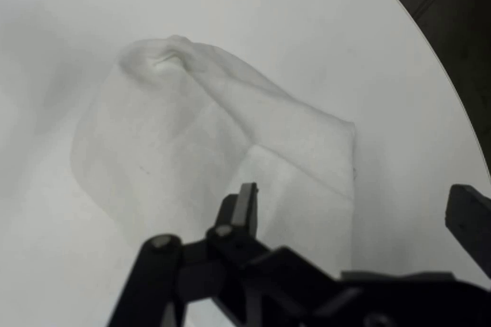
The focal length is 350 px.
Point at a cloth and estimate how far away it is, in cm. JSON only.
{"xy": [192, 128], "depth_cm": 23.9}
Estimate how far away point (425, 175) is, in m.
0.312
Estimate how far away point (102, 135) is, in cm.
23.2
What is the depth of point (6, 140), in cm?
30.3
